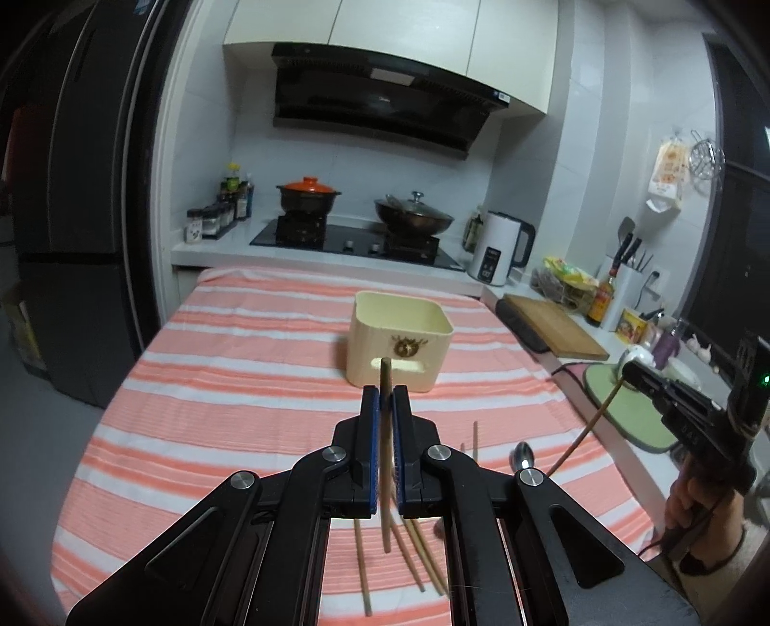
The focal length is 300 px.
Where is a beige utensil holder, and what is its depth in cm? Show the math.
Pixel: (421, 353)
Opposite edges: (348, 336), (447, 350)
Apparent size = sqrt((447 - 348)^2 + (350 - 336)^2) = 100 px
True size ≈ 16.3 cm
Depth = focal length * true size / apparent size = 300 * 16.3 / 100 = 48.9 cm
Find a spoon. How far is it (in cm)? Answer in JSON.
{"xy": [522, 457], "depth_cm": 38.6}
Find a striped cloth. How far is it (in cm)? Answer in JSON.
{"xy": [241, 383], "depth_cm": 44.2}
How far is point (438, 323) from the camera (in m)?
0.55
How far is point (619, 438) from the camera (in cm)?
38.6
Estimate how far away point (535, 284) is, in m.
1.06
